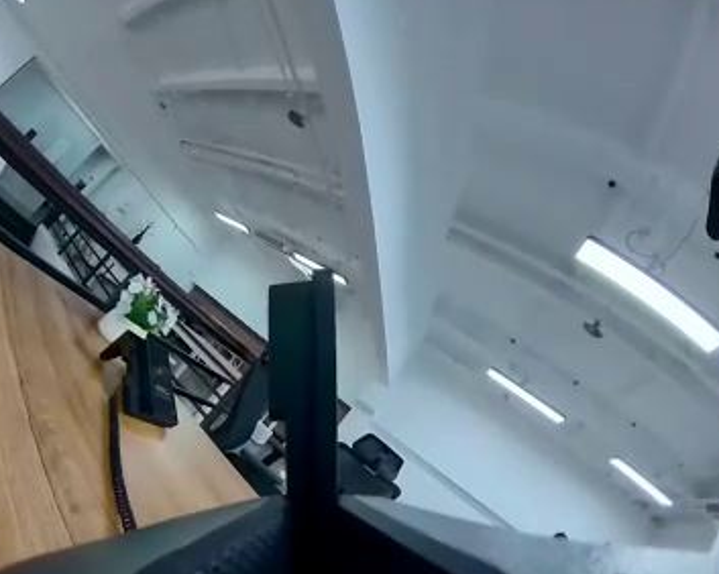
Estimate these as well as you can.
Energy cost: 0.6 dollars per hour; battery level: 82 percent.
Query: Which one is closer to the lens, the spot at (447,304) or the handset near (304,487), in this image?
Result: The handset near (304,487), by the look of it.
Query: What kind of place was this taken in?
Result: It looks like an indoor office.
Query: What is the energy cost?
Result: 0.6 dollars per hour
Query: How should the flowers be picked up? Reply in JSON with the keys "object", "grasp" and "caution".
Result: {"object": "white flowers in a white pot", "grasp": "hold the pot by its sides and keep it upright", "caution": "avoid squeezing the petals or leaves"}
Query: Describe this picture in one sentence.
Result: A tilted view of an office shows a wooden desk with a black corded phone and a pot of white flowers, with dark equipment in the foreground and strip lights on a white ceiling.
